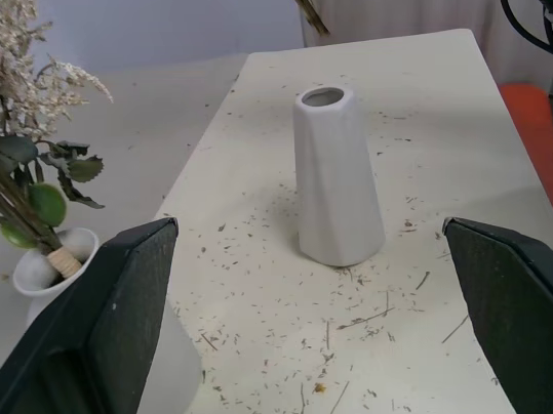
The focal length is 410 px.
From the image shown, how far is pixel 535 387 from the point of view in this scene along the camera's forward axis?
7.1cm

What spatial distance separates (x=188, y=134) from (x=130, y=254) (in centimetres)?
52.1

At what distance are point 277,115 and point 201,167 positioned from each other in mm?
141

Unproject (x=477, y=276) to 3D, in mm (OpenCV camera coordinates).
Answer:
(44, 15, 90)

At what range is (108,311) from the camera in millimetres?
65

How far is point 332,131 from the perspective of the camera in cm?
27.1

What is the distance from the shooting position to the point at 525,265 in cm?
7.3

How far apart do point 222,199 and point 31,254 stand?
0.24m

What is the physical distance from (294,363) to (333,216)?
110 mm

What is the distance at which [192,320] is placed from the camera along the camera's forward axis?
1.092 ft

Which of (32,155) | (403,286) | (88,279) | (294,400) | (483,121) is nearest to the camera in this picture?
(88,279)

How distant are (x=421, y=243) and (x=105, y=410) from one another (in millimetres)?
321

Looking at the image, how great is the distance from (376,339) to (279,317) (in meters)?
0.07

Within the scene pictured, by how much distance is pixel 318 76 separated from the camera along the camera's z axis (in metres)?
0.65

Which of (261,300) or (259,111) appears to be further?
(259,111)

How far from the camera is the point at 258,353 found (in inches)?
11.79

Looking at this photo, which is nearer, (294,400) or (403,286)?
(294,400)

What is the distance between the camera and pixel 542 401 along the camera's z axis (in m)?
0.07

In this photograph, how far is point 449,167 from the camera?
0.42m

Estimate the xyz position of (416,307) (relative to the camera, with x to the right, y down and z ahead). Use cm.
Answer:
(10.4, 7.5, 30.3)

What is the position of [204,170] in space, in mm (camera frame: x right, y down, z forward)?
(-89, -45, 498)

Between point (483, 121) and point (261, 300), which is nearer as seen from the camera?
point (261, 300)

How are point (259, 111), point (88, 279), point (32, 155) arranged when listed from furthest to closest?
point (259, 111)
point (32, 155)
point (88, 279)
